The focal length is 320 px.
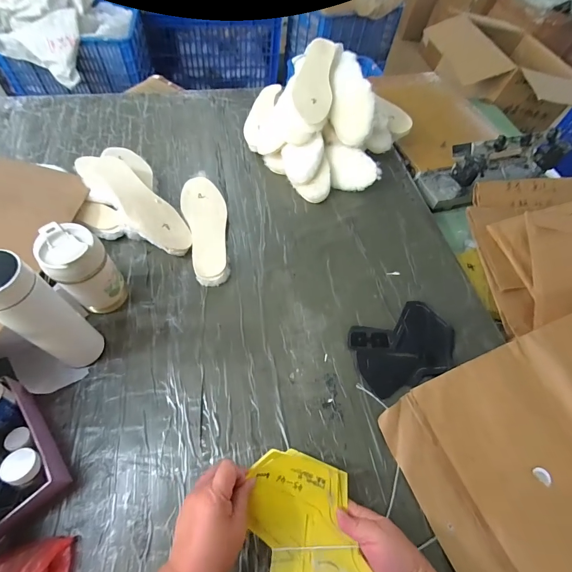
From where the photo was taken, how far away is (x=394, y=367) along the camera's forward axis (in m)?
0.548

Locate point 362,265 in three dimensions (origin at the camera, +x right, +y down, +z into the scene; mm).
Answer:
(155, -42, 648)

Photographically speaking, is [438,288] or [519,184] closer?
[438,288]

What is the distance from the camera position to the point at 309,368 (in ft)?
1.778

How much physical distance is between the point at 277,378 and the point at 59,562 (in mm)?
347

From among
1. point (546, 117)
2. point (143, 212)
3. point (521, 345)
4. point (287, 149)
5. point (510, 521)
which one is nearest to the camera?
point (510, 521)

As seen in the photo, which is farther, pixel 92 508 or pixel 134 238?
pixel 134 238

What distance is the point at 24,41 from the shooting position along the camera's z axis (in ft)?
4.008

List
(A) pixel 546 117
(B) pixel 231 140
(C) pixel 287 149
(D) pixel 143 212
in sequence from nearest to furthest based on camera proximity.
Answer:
(D) pixel 143 212, (C) pixel 287 149, (B) pixel 231 140, (A) pixel 546 117

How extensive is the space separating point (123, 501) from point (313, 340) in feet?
1.178

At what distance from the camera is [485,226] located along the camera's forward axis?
668mm

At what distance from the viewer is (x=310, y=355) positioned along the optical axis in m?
0.555

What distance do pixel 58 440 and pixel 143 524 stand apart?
16.9 cm

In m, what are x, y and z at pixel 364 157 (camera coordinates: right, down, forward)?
(0.174, -0.284, 0.710)

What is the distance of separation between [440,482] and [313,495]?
0.196 m

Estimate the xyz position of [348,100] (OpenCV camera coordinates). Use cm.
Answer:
(13.5, -40.0, 69.3)

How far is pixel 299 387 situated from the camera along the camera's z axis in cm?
52.5

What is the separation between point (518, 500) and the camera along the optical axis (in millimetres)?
437

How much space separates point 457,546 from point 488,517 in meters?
0.058

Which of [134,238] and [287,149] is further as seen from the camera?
[287,149]

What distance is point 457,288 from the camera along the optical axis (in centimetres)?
62.8

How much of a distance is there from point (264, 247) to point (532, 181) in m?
0.637

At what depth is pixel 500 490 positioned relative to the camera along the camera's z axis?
44.2 centimetres
